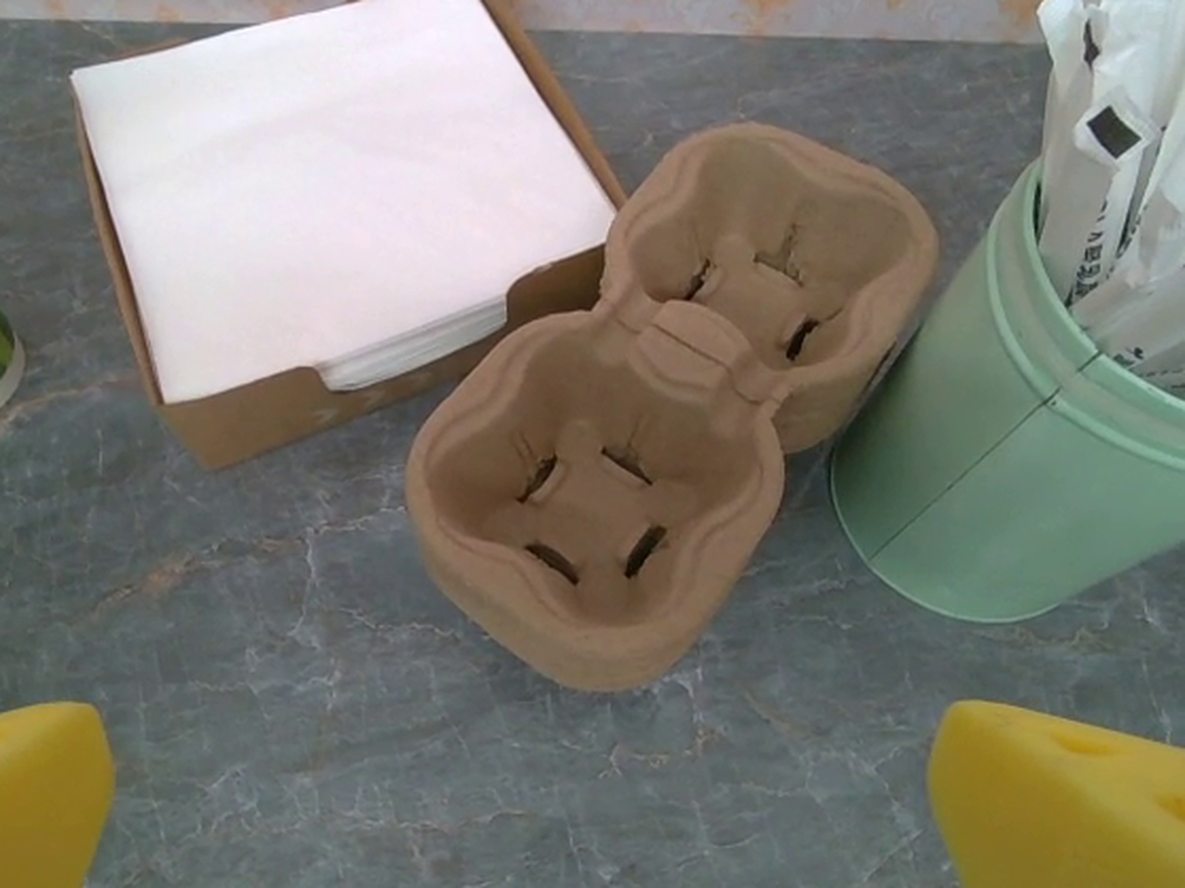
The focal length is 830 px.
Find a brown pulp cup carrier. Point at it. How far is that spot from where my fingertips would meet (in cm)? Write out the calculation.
Where the fingertips would meet: pixel (518, 739), depth ≈ 9.3 cm
Brown pulp cup carrier: pixel (598, 475), depth ≈ 30.1 cm
Forward = object depth - fingertip depth = 30.1 - 9.3 = 20.8 cm
Right of the fingertips ≈ 3.0 cm
Down from the fingertips ≈ -1.8 cm
Total distance = √(forward² + right² + down²) = √(20.8² + 3.0² + (-1.8)²) = 21.1 cm
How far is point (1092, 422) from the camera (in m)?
0.20
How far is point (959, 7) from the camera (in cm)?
45.6
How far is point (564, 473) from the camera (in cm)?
30.0
